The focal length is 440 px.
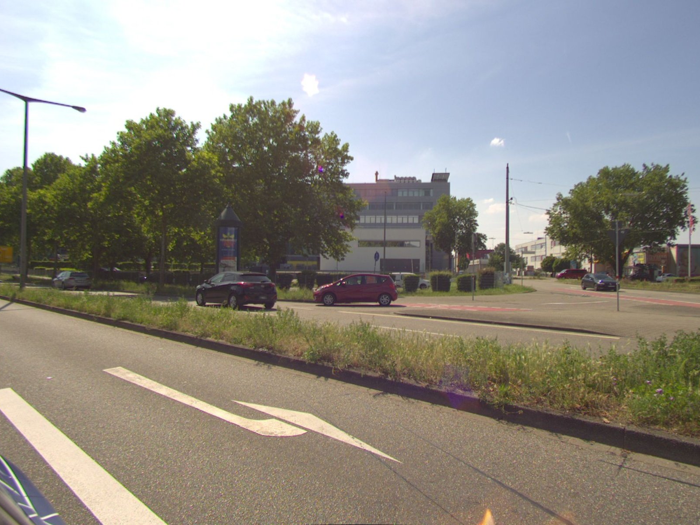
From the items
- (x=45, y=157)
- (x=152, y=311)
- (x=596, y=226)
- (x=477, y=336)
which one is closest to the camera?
(x=477, y=336)

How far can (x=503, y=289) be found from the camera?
31665 millimetres

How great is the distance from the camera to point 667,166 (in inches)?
3088

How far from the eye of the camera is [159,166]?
95.8ft

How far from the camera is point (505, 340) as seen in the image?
9.57m

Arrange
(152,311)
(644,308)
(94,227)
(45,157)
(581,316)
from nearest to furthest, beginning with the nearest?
(152,311), (581,316), (644,308), (94,227), (45,157)

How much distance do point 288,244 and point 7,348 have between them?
27627 mm

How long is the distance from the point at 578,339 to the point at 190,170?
86.4 feet

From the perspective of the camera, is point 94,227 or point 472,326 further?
point 94,227

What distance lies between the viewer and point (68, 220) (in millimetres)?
37690

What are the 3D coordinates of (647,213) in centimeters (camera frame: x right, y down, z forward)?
(5171, -826, 7450)

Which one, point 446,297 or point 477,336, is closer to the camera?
point 477,336

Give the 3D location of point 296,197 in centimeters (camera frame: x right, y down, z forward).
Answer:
(-433, -516, 3546)

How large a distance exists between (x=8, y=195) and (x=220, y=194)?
35.5m

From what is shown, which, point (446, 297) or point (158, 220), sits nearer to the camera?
point (446, 297)

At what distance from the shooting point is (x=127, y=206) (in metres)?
31.0

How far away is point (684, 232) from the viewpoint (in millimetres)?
75066

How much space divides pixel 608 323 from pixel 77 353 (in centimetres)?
1375

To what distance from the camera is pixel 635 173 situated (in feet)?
255

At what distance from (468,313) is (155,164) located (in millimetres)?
22846

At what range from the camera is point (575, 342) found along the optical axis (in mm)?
9318

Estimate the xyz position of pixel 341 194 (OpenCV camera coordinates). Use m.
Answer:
(-0.69, -5.63, 37.34)

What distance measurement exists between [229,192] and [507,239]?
23.9 m
